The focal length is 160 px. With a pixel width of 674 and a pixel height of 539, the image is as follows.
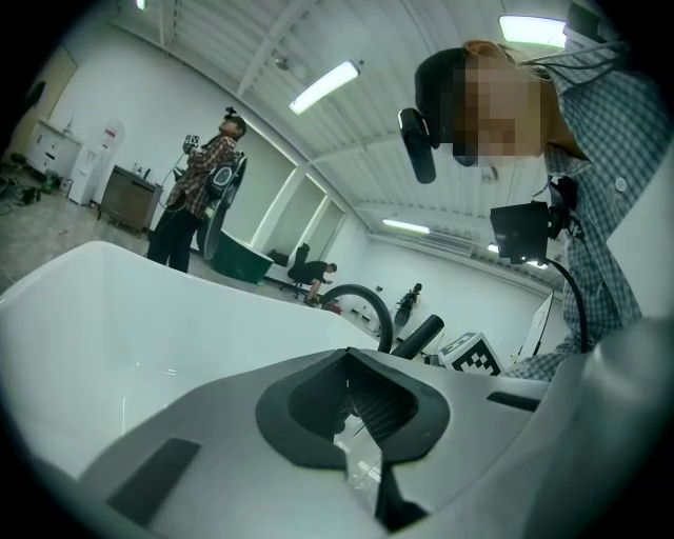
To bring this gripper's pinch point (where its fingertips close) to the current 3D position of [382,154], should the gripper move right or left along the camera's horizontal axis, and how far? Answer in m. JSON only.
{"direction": "right", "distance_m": 0.691}

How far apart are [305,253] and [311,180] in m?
1.741

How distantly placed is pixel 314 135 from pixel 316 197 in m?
1.447

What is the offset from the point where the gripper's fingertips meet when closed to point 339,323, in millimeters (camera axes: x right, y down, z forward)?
(-18, 403, 1156)

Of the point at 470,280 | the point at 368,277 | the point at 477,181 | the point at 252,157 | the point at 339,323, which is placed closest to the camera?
the point at 339,323

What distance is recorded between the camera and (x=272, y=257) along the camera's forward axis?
11.163 ft

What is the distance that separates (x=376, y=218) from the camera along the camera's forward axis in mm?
4398

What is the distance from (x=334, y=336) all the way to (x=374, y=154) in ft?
9.306

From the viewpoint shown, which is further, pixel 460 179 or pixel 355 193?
pixel 355 193

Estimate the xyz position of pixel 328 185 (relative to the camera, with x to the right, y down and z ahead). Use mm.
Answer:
(-324, -2090, 3721)

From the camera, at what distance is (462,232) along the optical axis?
2.971m

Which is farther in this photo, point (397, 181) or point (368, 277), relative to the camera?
point (368, 277)

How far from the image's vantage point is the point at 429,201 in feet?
9.217

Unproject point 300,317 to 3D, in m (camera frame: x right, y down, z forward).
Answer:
(-0.265, 0.322, 1.001)

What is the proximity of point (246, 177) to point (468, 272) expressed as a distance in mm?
5496

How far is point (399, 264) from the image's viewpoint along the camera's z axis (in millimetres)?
4504

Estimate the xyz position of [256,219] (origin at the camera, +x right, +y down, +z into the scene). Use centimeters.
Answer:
(-177.3, -103.4, 302.5)

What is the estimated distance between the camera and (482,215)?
7.314ft

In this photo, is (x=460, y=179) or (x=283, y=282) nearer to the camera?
(x=460, y=179)

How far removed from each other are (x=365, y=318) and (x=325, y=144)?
4.605m

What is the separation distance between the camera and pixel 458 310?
3.332 meters

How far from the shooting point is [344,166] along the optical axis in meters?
3.032

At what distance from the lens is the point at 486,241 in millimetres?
2724

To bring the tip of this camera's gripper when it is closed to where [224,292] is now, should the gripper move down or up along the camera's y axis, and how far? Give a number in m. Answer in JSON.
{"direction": "down", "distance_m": 0.057}

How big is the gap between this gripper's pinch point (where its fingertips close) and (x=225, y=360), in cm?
86.2

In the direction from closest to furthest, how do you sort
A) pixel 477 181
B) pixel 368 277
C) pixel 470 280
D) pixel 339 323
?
pixel 339 323 → pixel 477 181 → pixel 470 280 → pixel 368 277

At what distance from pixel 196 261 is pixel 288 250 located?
77.58 inches
